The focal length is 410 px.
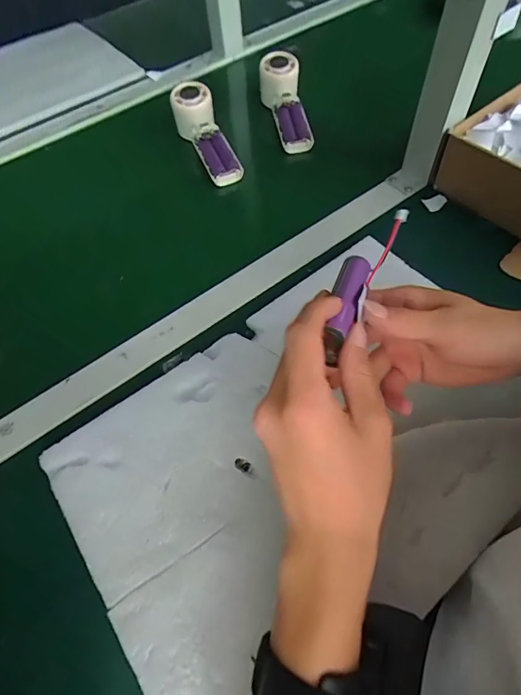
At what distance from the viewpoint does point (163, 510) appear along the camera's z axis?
1.075ft

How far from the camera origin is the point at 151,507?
1.081ft

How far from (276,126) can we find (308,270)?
25.6cm

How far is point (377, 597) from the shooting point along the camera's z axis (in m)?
0.29

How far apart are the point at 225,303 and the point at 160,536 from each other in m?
0.23

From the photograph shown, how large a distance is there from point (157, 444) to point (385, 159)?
0.75 meters

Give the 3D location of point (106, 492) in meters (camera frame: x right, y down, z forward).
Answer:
(-0.127, 0.119, 0.335)

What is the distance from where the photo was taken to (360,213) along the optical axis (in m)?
0.51

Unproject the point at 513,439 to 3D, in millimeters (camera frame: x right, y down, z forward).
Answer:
(204, 75, 329)

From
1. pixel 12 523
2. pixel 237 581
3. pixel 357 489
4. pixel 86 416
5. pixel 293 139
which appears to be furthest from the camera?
pixel 293 139

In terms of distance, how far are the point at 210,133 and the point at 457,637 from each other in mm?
599

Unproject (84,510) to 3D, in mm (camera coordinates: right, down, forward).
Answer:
(-142, 131, 327)

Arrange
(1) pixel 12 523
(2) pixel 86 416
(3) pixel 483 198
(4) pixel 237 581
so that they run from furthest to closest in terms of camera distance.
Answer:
(3) pixel 483 198
(1) pixel 12 523
(2) pixel 86 416
(4) pixel 237 581

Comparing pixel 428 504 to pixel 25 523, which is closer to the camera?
pixel 428 504

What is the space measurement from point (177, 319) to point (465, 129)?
39.2 cm

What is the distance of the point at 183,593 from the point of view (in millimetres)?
295

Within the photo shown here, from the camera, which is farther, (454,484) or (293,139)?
(293,139)

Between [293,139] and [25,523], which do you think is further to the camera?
[293,139]

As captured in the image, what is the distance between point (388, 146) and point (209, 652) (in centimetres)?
81.7

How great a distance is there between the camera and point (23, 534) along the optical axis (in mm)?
431

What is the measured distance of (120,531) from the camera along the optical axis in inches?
12.59

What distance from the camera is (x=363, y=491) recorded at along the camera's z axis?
0.20 metres

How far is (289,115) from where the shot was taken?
22.53 inches
